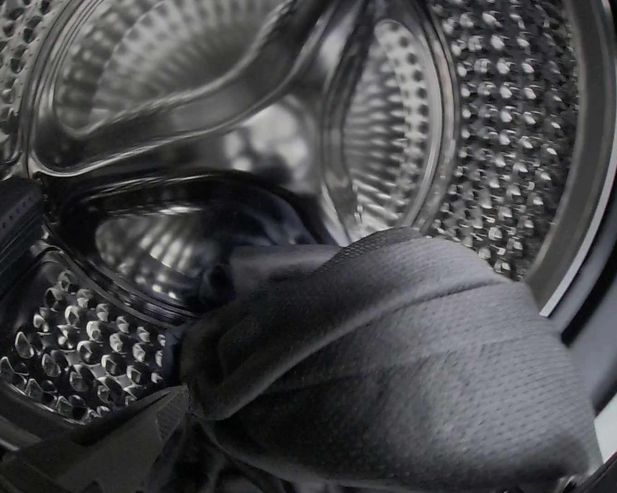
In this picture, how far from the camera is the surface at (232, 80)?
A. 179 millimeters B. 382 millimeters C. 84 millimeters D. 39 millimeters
A
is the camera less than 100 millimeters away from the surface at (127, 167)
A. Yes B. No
B
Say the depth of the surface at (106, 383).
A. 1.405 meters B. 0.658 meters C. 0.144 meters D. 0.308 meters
C
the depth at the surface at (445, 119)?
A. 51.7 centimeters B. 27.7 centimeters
B
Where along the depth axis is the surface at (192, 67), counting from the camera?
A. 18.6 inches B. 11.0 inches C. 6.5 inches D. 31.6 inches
C
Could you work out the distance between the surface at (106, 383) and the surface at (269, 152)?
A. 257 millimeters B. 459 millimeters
A
